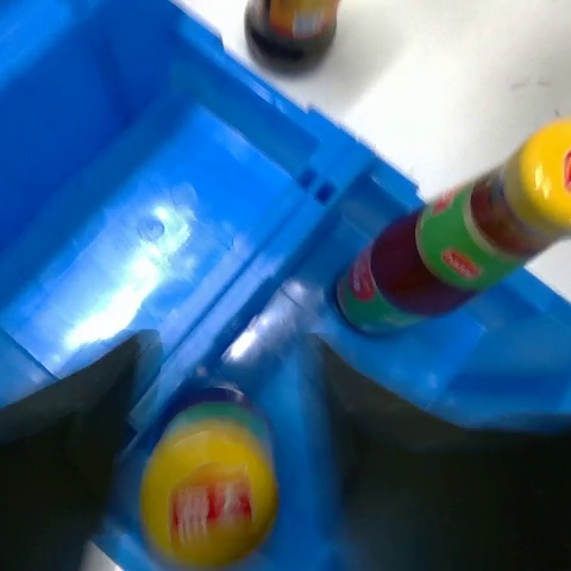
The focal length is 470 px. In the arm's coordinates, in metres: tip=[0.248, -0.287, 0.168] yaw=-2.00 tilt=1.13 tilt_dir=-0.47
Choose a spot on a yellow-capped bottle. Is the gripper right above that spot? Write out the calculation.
Yellow-capped bottle: pixel (565, 184)
Going straight down, the gripper lands at: (217, 373)
Error right in the image: about 0.091 m
Error up in the image: about 0.039 m
Image right, in the arm's axes = (cos(yaw), sin(yaw)) = (cos(-2.00), sin(-2.00)) = (-0.416, -0.909)
Image up, in the arm's axes = (-sin(yaw), cos(yaw)) = (0.909, -0.416)
Move = error right * image right + error up * image up = 0.091 * (-0.416, -0.909) + 0.039 * (0.909, -0.416) = (-0.002, -0.099) m
Goal = tip + move = (0.248, -0.287) + (-0.002, -0.099) = (0.246, -0.386) m
Length of the move = sqrt((-0.002)^2 + (-0.099)^2) = 0.099 m
Lined up (within 0.02 m)? 0.099 >= 0.02, so no
